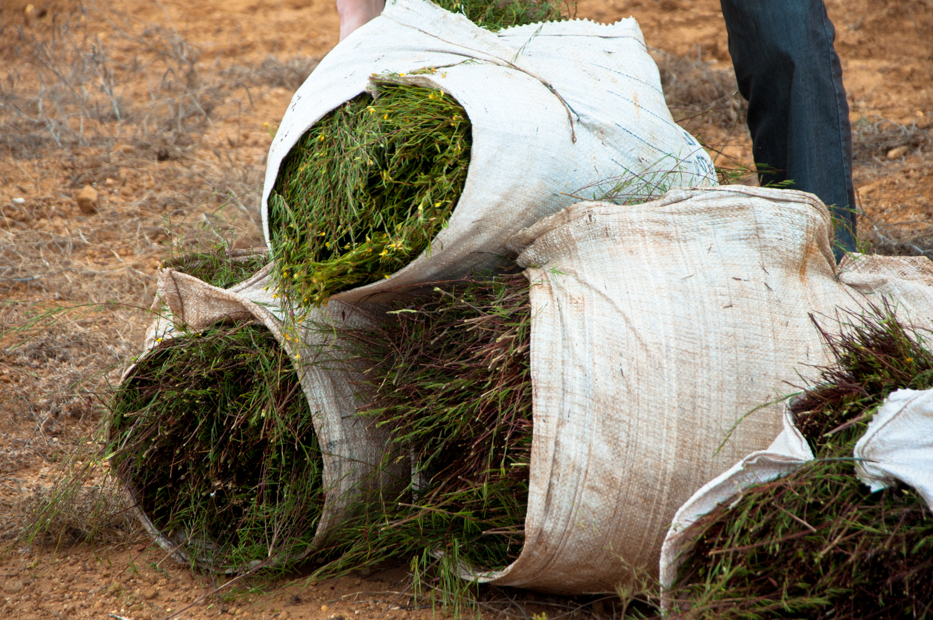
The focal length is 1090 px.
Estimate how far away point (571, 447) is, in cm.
171.0
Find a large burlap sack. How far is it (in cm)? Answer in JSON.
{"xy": [660, 362], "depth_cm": 173.5}
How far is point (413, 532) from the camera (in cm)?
196.8
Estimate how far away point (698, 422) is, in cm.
172.1
